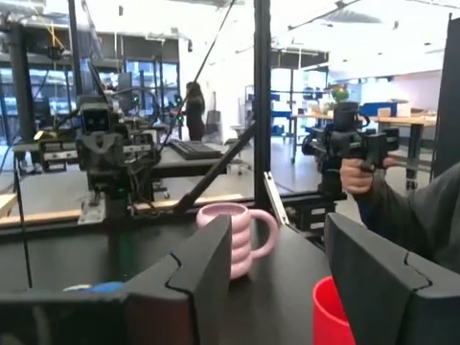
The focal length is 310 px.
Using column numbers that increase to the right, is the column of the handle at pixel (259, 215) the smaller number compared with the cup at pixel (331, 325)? yes
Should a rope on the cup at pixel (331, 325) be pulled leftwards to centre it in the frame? yes
